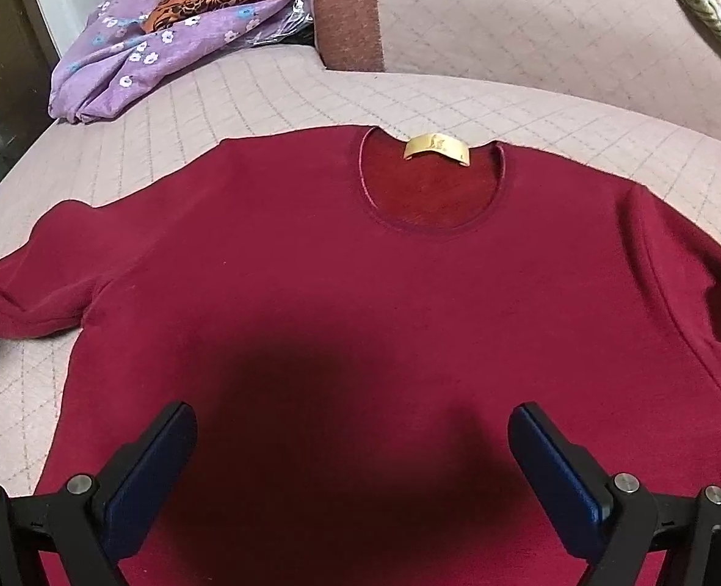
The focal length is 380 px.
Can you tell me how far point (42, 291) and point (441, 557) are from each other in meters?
0.278

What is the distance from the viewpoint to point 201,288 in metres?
0.189

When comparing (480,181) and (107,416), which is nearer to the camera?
(107,416)

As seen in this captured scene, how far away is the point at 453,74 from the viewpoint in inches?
15.30

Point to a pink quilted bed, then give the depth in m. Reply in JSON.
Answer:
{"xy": [197, 103], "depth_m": 0.356}

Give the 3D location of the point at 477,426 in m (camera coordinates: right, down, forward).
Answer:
(0.048, 0.054, 0.141)

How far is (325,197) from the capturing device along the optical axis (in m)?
0.226

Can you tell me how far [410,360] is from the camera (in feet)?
0.530

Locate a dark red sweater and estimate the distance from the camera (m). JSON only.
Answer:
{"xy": [355, 304], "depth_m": 0.180}

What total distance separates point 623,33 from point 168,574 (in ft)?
1.964

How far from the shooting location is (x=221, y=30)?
37.9 cm

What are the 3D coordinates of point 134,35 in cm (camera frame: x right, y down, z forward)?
(-36.7, -42.5, 42.7)

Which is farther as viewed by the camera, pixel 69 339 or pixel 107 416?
pixel 69 339

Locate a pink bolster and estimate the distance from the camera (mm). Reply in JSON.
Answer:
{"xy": [525, 18], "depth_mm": 313}

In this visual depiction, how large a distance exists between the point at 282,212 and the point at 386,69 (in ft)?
0.987

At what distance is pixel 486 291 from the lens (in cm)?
18.0

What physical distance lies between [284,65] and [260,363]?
399 mm

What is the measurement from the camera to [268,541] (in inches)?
4.66

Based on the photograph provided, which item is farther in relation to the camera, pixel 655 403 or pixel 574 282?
pixel 574 282

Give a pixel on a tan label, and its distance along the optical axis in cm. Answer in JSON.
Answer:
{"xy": [435, 147], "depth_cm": 24.1}

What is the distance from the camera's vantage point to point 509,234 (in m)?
0.201
